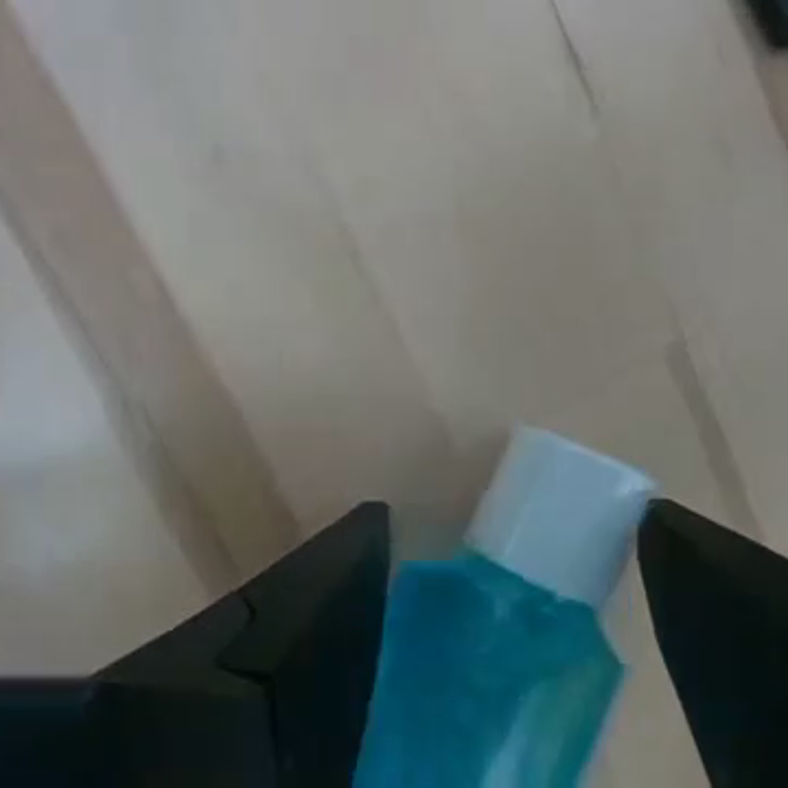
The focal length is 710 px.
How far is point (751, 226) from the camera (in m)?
0.132
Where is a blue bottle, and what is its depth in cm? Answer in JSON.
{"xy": [500, 677], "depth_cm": 9.6}
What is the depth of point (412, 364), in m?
0.117
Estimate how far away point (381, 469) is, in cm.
11.7
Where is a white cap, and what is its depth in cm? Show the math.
Position in the image: (568, 500)
Edge pixels: (491, 485), (628, 544)
Size in pixels = √((628 − 491)² + (544 − 485)²) = 149 px
Physical size ≈ 2.2 cm
Depth = focal length × physical size / size in pixels = 710 × 2.2 / 149 = 10.5 cm
